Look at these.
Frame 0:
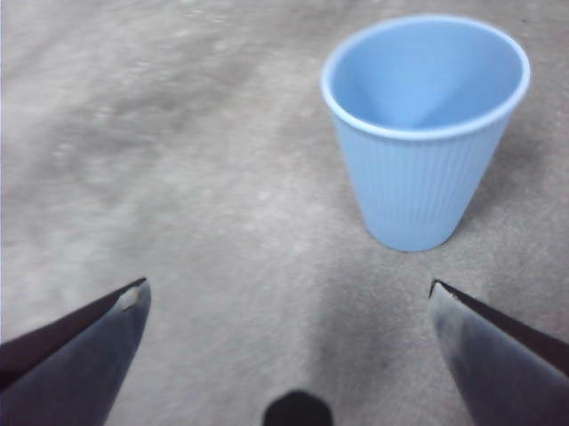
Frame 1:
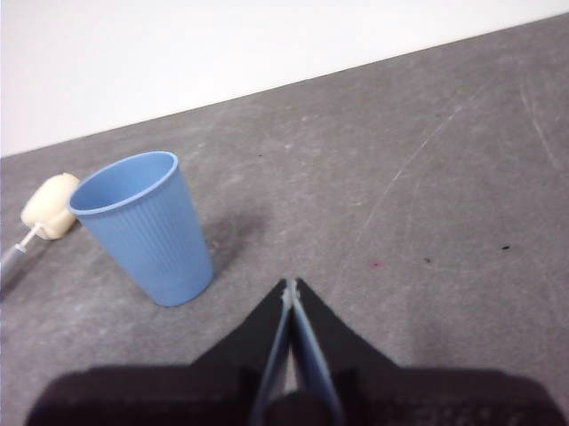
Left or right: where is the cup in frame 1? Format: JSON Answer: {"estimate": "left"}
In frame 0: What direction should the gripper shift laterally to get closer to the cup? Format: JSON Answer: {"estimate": "right"}
